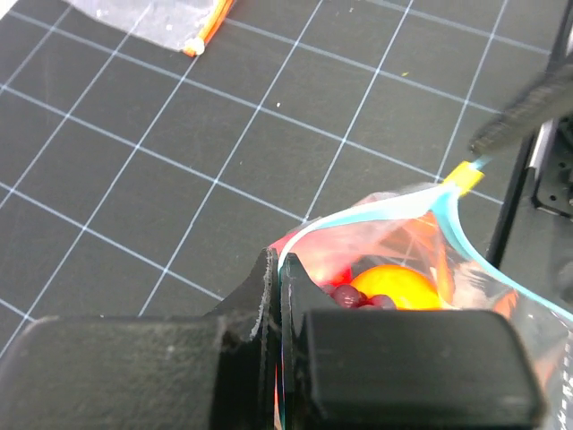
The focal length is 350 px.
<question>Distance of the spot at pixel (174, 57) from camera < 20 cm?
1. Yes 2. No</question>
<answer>2.</answer>
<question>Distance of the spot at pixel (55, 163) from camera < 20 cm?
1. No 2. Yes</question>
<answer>1.</answer>
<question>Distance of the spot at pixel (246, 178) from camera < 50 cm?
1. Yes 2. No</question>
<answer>1.</answer>
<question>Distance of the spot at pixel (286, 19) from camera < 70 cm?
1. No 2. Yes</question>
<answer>2.</answer>
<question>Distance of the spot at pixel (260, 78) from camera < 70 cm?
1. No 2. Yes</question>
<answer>2.</answer>
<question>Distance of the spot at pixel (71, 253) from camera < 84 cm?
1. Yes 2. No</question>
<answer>1.</answer>
